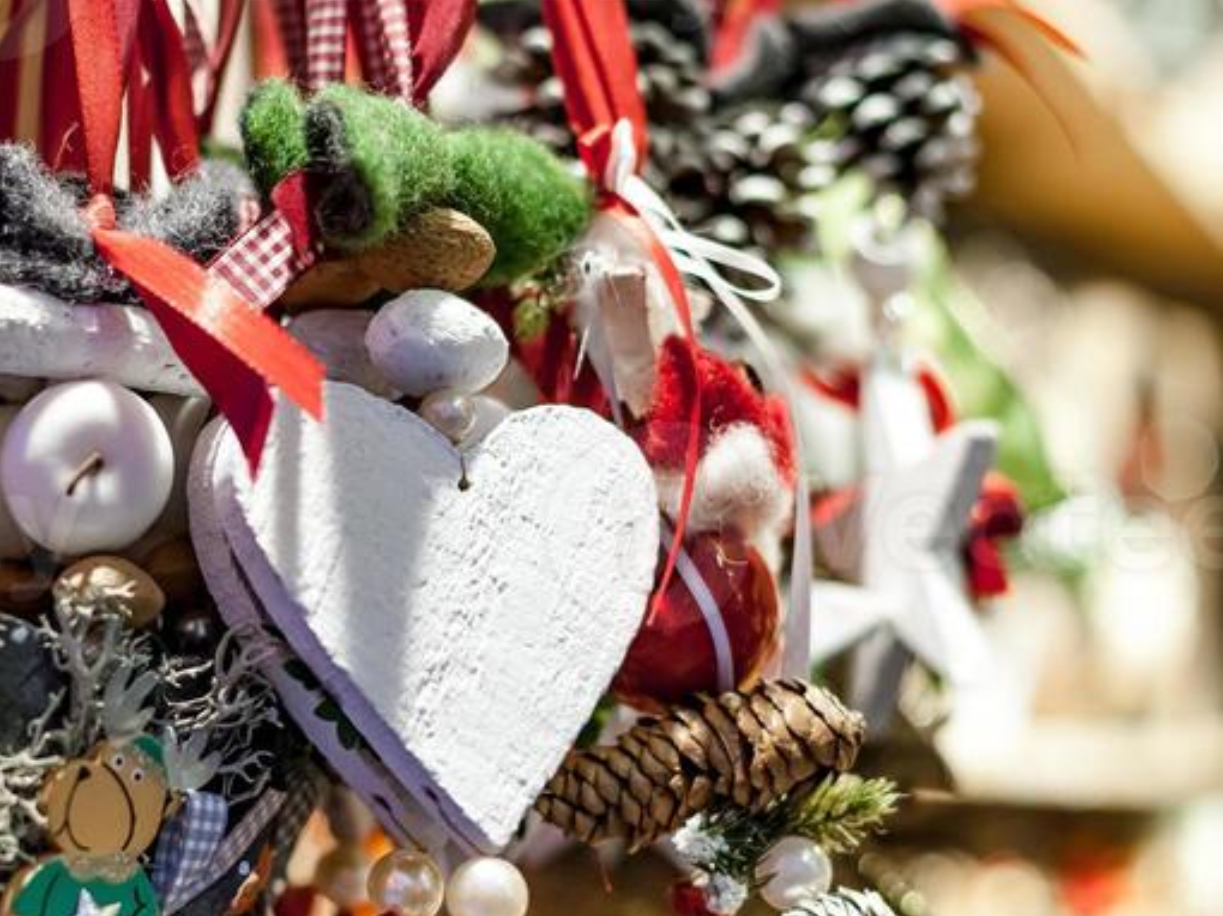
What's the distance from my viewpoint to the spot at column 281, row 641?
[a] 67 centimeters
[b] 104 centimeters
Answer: [a]
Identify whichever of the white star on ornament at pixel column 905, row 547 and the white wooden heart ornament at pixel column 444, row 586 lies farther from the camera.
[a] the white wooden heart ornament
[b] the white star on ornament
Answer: [b]
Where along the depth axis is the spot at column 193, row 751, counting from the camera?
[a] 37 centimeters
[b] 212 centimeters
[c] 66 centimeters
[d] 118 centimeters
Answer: [c]
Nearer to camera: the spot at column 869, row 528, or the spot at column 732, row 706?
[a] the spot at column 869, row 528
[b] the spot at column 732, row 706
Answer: [b]
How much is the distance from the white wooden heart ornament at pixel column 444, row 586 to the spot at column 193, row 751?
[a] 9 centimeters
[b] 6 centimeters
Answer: [b]
